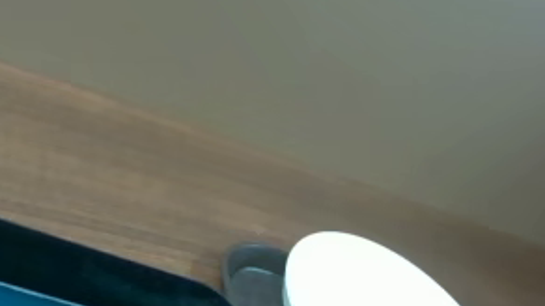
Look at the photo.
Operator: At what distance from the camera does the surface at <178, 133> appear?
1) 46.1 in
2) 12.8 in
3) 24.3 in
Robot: 3) 24.3 in
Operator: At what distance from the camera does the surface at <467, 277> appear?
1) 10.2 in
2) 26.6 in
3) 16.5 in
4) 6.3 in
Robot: 2) 26.6 in
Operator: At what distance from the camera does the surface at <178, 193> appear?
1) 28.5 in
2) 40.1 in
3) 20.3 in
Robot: 3) 20.3 in
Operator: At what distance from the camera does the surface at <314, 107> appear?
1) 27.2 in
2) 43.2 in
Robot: 1) 27.2 in
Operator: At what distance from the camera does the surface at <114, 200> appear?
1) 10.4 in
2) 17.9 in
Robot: 2) 17.9 in
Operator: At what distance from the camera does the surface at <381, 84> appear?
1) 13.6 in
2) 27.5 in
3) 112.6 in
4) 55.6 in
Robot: 2) 27.5 in
